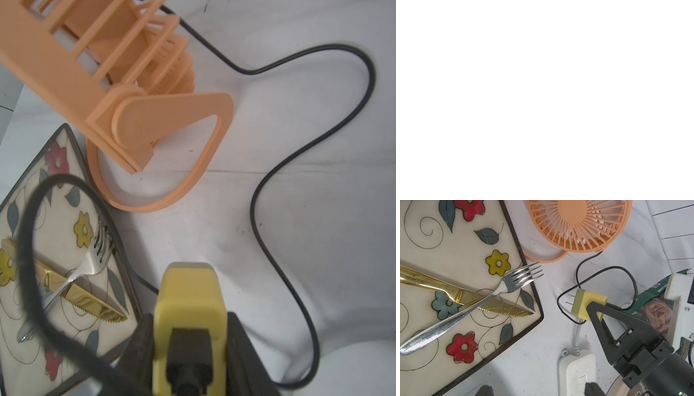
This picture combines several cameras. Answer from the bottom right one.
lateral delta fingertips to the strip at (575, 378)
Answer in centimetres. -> Just about 9.2 centimetres to the right.
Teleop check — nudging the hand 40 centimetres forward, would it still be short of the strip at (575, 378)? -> nope
